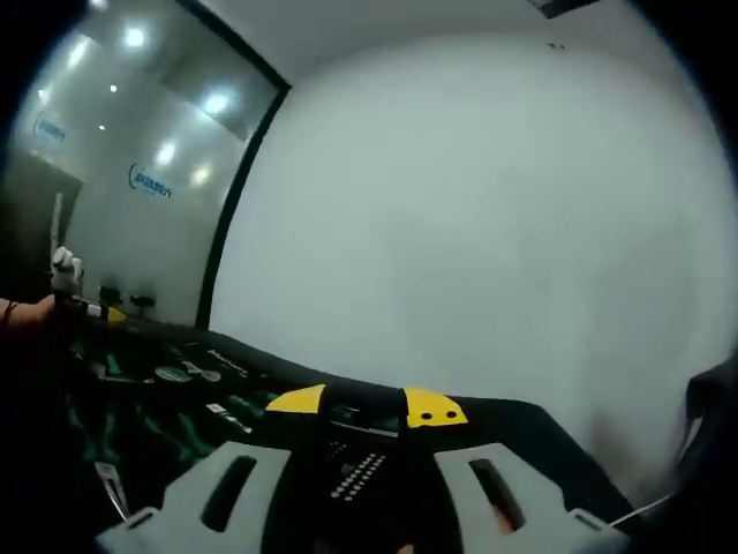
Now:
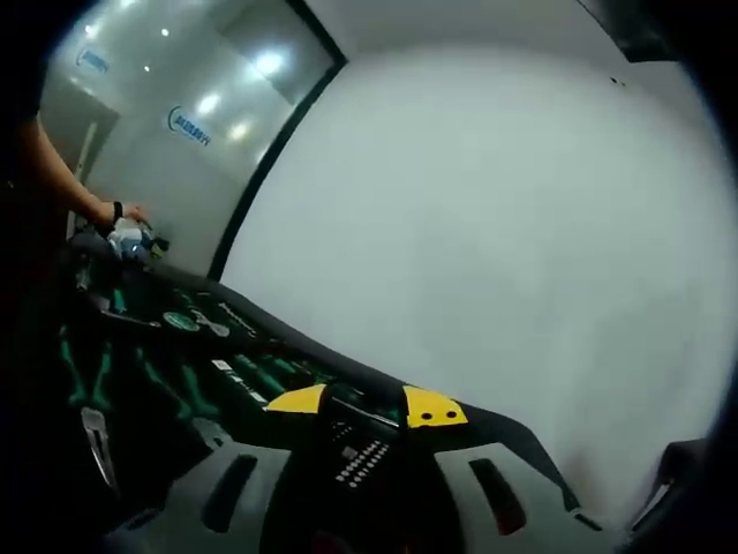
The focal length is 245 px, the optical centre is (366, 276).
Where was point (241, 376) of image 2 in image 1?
[235, 416]
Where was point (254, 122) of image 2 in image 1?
[211, 165]
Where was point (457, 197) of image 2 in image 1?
[417, 199]
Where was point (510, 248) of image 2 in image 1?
[479, 236]
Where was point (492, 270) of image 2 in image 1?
[467, 262]
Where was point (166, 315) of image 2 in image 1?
[158, 371]
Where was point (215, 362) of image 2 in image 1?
[209, 407]
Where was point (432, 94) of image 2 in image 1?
[377, 101]
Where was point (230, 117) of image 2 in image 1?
[187, 164]
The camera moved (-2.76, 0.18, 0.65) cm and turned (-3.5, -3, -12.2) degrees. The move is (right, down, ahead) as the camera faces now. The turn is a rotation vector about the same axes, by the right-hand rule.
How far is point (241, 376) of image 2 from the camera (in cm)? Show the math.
Same point in image 1: (235, 416)
Lens distortion: too large to triangulate
Depth by eye ≈ 20.6 cm
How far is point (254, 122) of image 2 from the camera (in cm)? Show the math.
Same point in image 1: (211, 165)
Lens distortion: too large to triangulate
Depth by eye ≈ 89.9 cm
